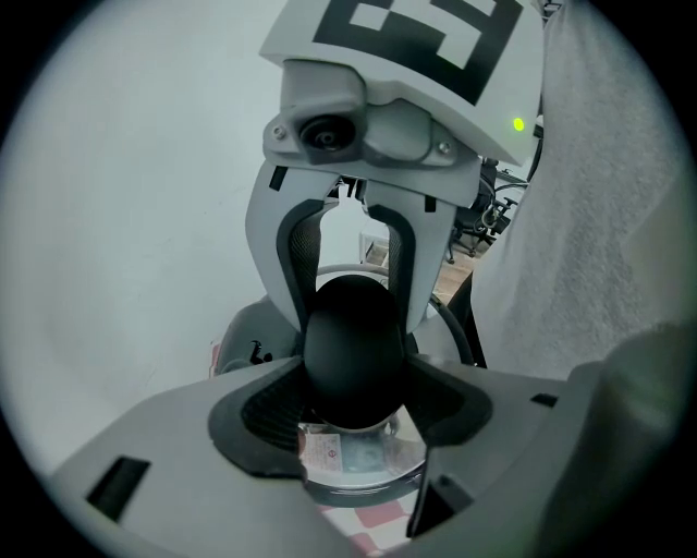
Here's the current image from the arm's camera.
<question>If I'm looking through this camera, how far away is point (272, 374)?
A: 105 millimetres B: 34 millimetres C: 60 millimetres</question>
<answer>C</answer>
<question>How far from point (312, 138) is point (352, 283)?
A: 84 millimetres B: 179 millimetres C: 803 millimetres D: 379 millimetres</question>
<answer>A</answer>
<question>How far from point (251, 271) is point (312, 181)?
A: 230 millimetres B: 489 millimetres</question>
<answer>B</answer>
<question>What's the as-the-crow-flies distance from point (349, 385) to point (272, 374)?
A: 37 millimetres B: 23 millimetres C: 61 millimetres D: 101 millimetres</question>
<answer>A</answer>
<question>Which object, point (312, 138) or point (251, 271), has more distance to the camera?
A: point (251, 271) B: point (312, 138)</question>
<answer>A</answer>
